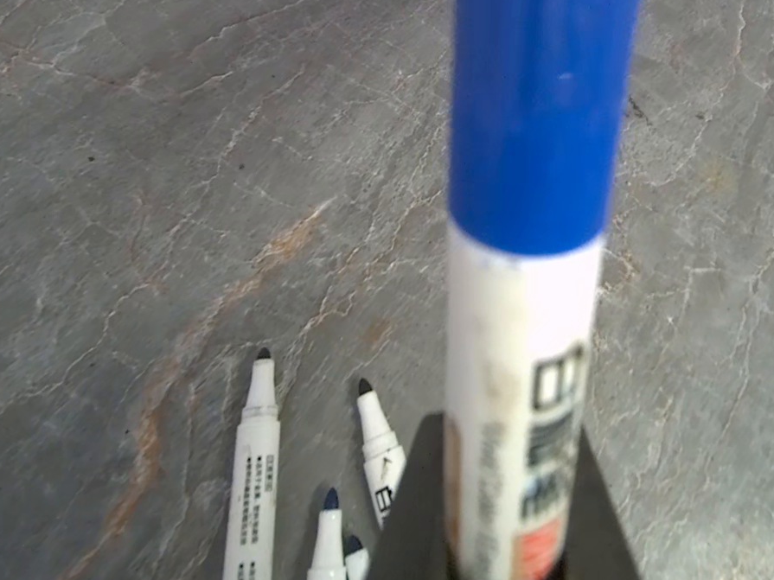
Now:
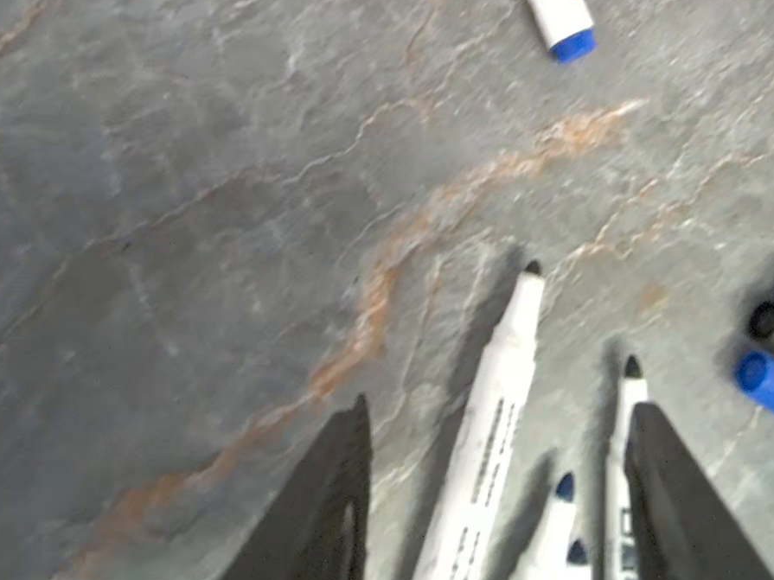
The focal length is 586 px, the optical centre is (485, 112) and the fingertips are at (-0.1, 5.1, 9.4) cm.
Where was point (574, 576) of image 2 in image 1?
[352, 560]
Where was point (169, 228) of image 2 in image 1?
out of view
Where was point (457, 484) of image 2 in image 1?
[230, 538]
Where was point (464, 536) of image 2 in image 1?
[241, 571]
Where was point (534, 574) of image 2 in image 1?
[317, 575]
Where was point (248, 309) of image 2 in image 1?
[42, 494]
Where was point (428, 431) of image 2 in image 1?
[214, 516]
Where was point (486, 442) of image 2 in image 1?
[244, 494]
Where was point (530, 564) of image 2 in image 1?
[314, 570]
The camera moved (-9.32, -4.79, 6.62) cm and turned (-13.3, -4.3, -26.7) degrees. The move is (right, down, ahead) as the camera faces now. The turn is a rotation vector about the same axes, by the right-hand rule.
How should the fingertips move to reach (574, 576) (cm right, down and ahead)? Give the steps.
Match in image 1: (352, 560)
Lens distortion: small
Without the rotation = (352, 560) rotated by (13.3, 4.3, 26.7) degrees = (277, 292)
Disparity in x = 277 - 574 = -297 px
Pixels from centre = 277 - 485 = -208 px
Depth = (focal length × move right - pixels from centre × move ahead) / disparity = (586 × (-9.32) - (-208) × 6.62) / (-297) = (-5461.52 - (-1376.96)) / (-297) = -4084.56 / (-297) = 13.8 cm
Right of the camera ≈ 2.1 cm
Down from the camera ≈ 10.3 cm
From the fingertips = (right, down, depth) - fingertips = (2.1, 10.3, 13.8) - (-0.1, 5.1, 9.4) = (2.2, 5.2, 4.4) cm
Is that point where the fingertips would close? no
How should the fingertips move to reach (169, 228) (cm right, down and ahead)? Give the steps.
Match in image 1: out of view, so can't triangulate
Estimated depth ≈ 14.0 cm
Right of the camera ≈ -7.6 cm
Down from the camera ≈ 2.6 cm
From the fingertips = (right, down, depth) - fingertips = (-7.6, 2.6, 14.0) - (-0.1, 5.1, 9.4) = (-7.5, -2.5, 4.6) cm
Is that point where the fingertips would close? no
